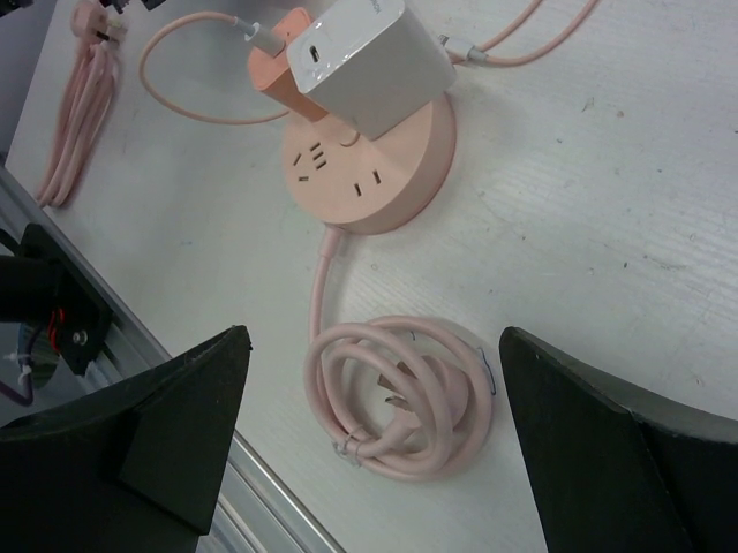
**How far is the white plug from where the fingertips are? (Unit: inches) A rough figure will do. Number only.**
4

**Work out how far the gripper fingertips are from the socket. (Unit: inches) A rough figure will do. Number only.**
4

